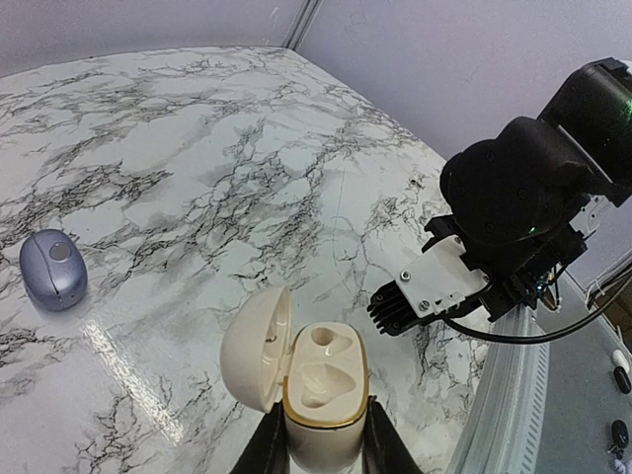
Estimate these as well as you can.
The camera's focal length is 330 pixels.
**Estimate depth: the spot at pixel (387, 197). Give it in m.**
That's 0.460 metres.

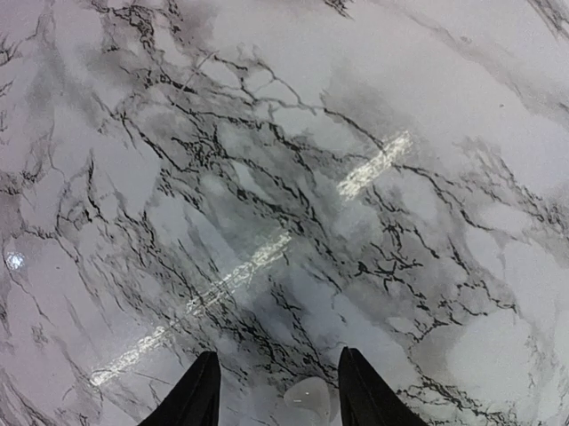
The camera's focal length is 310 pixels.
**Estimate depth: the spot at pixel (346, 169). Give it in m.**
That's 0.113 metres.

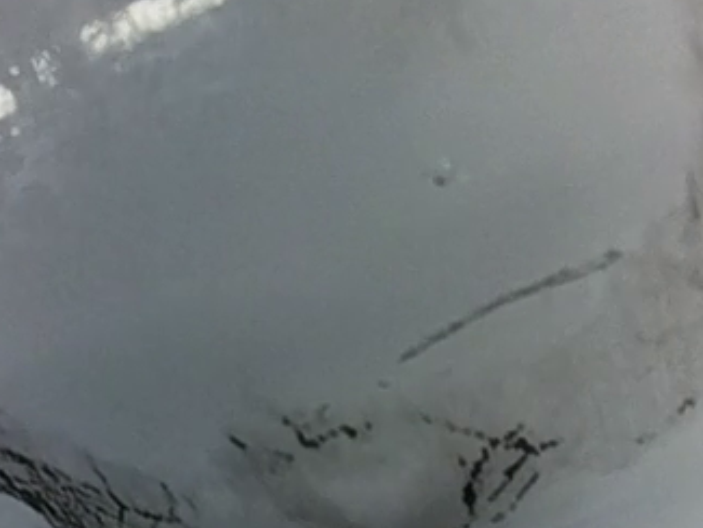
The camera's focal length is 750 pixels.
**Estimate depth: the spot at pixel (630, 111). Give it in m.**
That's 0.059 metres.

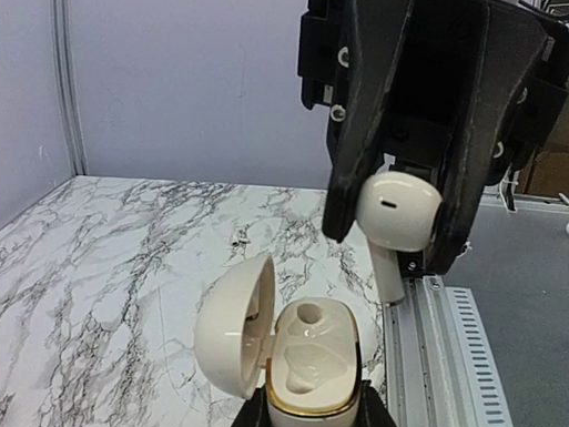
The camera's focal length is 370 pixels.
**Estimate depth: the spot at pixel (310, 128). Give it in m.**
That's 0.740 metres.

